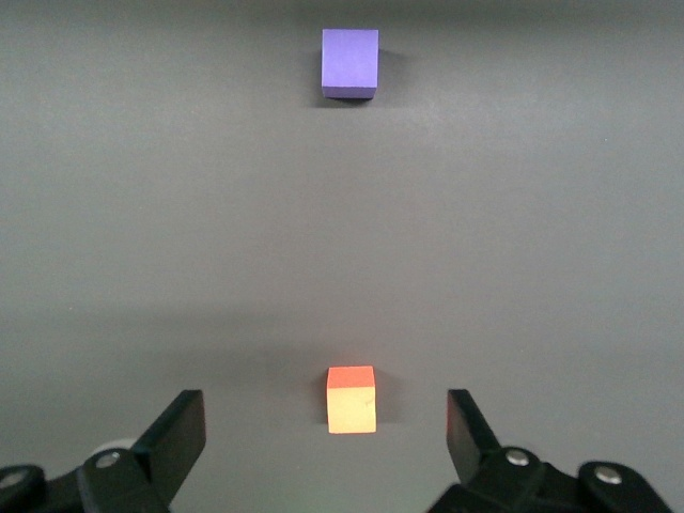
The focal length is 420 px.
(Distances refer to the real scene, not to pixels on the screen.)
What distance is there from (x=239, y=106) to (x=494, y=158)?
327 millimetres

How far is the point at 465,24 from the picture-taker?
1.629ft

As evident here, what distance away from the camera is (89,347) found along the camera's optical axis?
571 millimetres

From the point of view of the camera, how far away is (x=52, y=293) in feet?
1.829

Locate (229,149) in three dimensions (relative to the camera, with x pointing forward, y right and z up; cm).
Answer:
(52.3, -14.6, 13.8)

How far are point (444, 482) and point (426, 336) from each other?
229 mm

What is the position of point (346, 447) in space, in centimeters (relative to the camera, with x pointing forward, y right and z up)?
(59.5, 0.3, -27.3)

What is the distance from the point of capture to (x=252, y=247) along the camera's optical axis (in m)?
0.545

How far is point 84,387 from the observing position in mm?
581

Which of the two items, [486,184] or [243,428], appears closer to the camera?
[486,184]

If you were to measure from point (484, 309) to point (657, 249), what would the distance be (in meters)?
0.240

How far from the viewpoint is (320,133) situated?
0.520 m

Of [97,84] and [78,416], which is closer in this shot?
[97,84]

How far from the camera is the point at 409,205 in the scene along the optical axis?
535 millimetres

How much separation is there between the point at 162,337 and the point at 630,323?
2.102ft

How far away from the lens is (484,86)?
1.669 feet

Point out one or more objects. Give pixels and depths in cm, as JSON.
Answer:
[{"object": "purple block", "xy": [351, 62], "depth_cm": 45.0}, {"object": "orange block", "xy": [351, 399], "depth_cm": 51.9}]
